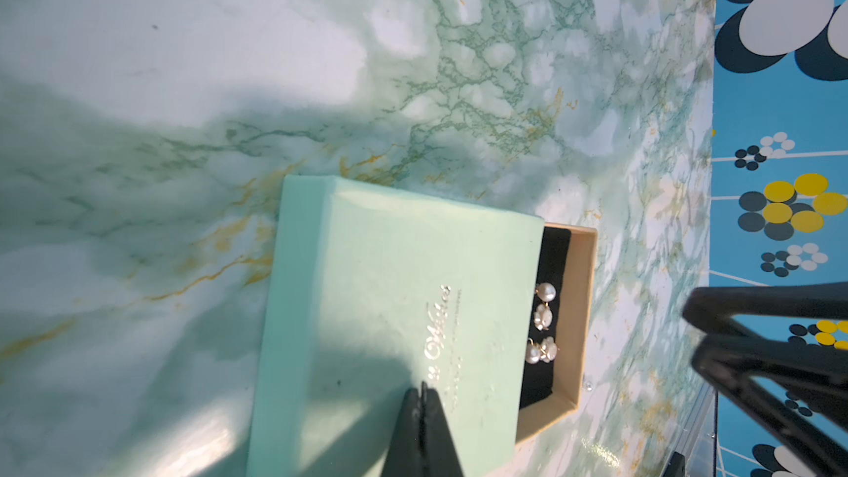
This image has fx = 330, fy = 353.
Give the two-axis move, ignoring depth, that centers the gripper on the mint jewelry box at 400,297. Reply in plain English.
Answer:
Centering the claw on the mint jewelry box at 400,297 means moving it 2mm to the left and 29mm up.
What's the along-axis gap between the gripper tips and the mint jewelry box at 400,297? Reply in plain English.
Answer:
Depth-wise, along the approach, the mint jewelry box at 400,297 lies in front of the fingers by 12mm.
